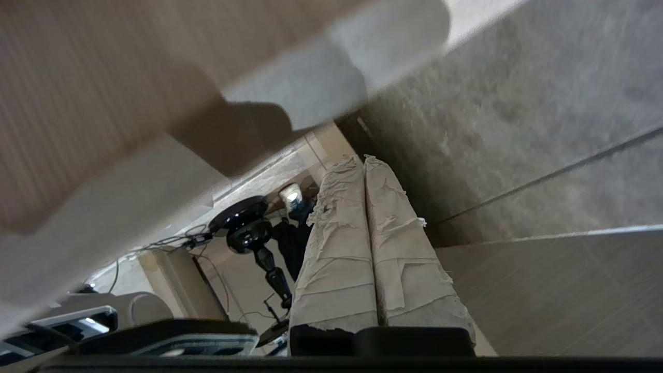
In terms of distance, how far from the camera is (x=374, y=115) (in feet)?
2.207

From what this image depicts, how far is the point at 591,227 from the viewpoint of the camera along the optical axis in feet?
0.955
